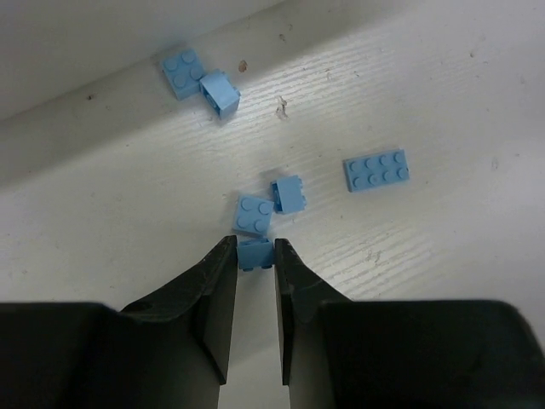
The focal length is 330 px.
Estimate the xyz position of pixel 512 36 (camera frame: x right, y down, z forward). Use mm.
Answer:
(131, -95, 182)

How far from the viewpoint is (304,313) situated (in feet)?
0.221

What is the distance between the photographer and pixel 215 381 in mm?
99

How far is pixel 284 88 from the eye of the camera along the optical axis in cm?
16.1

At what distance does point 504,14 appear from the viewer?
0.593ft

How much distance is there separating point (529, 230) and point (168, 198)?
0.194 m

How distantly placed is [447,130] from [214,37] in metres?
0.128

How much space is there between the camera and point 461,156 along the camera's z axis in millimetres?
177

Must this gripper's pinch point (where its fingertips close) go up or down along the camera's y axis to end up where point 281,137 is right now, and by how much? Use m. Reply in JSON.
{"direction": "up", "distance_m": 0.051}

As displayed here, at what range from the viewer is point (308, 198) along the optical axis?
0.163 meters

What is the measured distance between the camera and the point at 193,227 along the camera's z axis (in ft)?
0.505

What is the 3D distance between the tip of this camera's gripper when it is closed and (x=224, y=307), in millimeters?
39

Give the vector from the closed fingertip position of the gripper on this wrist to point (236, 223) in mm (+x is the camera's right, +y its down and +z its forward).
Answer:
(-12, -10, 2)

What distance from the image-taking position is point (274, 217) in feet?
0.526

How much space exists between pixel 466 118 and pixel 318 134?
0.083m

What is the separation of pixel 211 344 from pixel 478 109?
0.588 ft

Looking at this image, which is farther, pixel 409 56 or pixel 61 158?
pixel 409 56

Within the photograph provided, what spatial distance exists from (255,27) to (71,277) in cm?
14.2

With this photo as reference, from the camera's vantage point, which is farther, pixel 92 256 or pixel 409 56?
pixel 409 56

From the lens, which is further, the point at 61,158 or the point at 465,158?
the point at 465,158

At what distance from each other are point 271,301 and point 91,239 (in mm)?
86

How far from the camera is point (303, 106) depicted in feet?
0.533

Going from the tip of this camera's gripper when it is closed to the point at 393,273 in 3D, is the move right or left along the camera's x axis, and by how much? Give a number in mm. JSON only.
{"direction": "right", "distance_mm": 67}

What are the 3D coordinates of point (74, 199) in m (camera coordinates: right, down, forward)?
(-0.088, -0.004, 0.145)

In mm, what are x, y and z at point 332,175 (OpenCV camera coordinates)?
(29, -17, 165)
